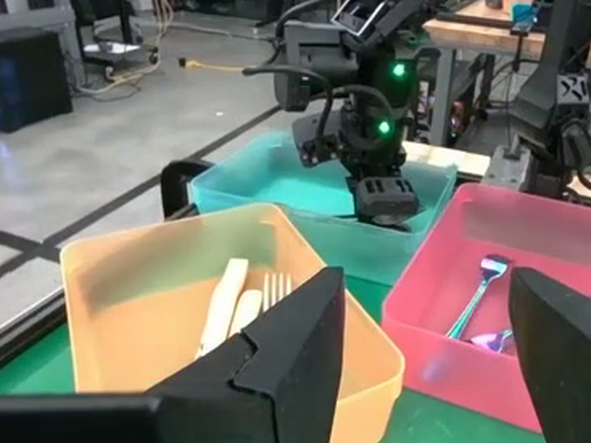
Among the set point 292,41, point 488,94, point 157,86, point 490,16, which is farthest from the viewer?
point 157,86

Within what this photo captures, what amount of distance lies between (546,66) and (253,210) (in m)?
0.351

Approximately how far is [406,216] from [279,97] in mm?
161

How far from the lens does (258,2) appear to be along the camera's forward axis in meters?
5.016

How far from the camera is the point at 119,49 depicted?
4021 millimetres

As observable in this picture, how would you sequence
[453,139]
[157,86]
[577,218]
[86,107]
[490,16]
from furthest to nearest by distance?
[157,86]
[86,107]
[453,139]
[490,16]
[577,218]

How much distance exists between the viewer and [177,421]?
0.040 meters

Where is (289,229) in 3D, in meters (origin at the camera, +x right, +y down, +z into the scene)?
(-0.004, 0.007, 0.488)

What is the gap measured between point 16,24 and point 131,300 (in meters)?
3.196

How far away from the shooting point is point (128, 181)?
258.7 centimetres

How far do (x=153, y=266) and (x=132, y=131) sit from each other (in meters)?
2.781

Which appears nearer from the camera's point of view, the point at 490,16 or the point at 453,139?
the point at 490,16

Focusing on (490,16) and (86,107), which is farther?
(86,107)

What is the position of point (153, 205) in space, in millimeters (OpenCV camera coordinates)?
(-599, -73, 2379)

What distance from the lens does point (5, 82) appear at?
2.973 meters

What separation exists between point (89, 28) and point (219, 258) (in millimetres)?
4140

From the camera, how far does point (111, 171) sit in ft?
8.777

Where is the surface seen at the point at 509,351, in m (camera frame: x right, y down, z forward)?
(0.179, 0.110, 0.417)

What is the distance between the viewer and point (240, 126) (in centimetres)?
320.0

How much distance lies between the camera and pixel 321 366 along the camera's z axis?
83mm

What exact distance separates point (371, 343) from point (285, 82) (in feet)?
0.759

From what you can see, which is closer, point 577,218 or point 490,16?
point 577,218

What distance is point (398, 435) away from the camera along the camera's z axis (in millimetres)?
363
